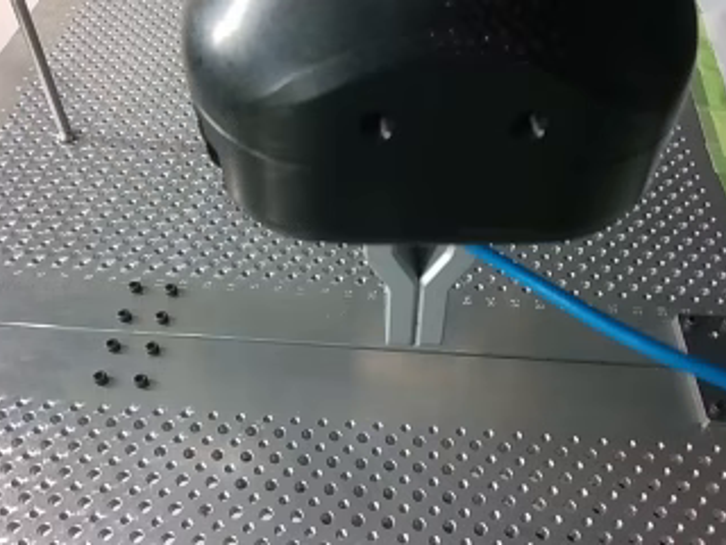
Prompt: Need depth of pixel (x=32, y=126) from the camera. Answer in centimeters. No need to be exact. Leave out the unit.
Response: 72

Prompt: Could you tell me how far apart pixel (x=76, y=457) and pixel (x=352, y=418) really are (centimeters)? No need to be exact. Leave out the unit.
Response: 19

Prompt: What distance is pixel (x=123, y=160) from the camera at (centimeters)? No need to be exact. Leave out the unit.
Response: 69

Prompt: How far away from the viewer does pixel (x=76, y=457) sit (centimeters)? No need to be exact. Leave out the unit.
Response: 47

